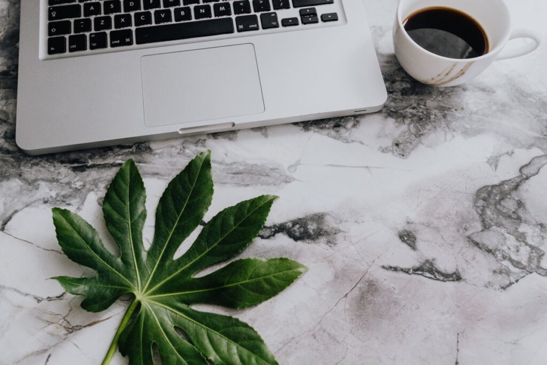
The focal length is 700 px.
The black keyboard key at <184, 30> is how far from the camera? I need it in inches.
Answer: Its depth is about 25.4 inches.
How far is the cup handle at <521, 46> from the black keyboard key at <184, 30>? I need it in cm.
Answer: Around 30.6 centimetres.
